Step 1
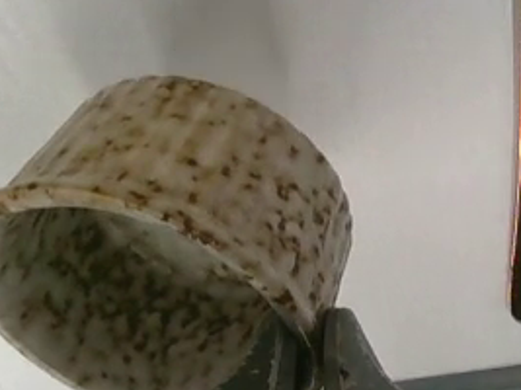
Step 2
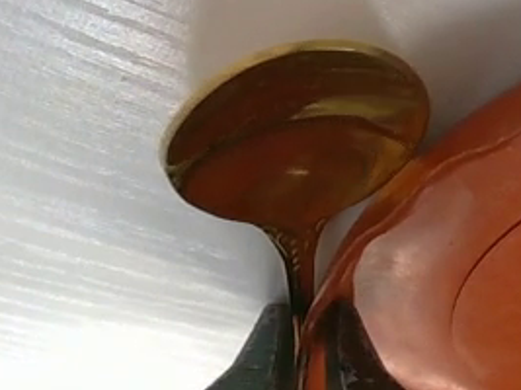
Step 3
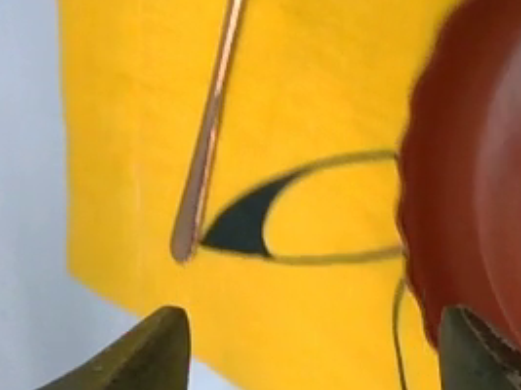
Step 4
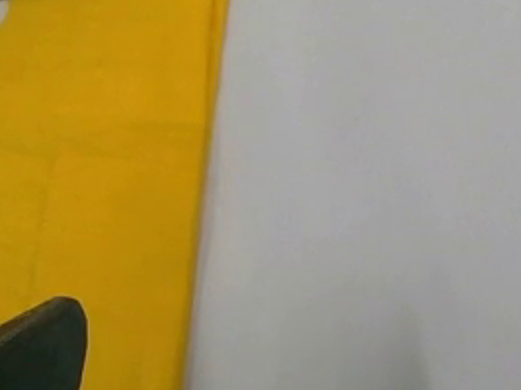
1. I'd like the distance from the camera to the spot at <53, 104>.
About 261 millimeters.
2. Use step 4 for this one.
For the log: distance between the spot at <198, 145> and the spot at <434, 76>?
About 87 millimeters.
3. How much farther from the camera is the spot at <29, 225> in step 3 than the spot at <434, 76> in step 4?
104 millimeters.
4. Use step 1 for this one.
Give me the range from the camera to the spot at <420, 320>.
About 257 millimeters.
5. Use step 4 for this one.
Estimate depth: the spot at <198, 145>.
About 252 millimeters.
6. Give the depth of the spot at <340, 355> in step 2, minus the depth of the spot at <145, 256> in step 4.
-119 millimeters.
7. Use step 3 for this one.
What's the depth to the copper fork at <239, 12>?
About 230 millimeters.
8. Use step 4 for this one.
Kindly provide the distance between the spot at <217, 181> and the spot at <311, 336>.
About 59 millimeters.
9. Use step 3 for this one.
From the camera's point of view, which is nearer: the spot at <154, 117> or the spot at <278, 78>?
The spot at <278, 78>.
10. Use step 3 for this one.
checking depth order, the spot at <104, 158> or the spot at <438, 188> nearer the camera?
The spot at <438, 188>.
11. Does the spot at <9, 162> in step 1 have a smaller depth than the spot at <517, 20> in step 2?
No.
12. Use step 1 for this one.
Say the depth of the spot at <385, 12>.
About 178 millimeters.
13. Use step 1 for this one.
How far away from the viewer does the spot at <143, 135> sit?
About 133 millimeters.
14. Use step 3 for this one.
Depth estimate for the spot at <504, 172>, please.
About 190 millimeters.
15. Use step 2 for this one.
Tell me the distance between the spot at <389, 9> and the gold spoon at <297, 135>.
About 23 millimeters.
